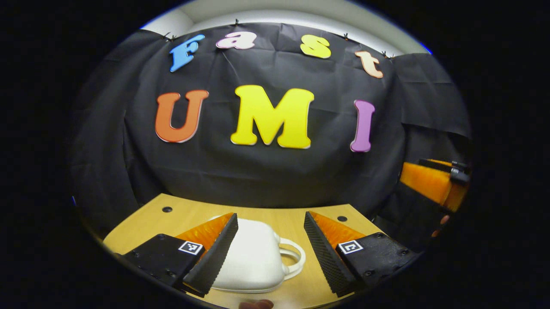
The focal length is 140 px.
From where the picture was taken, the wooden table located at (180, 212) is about 44.4 cm away.
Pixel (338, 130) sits 56.2 cm from the camera.
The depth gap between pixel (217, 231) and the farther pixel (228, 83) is 39.9 cm.
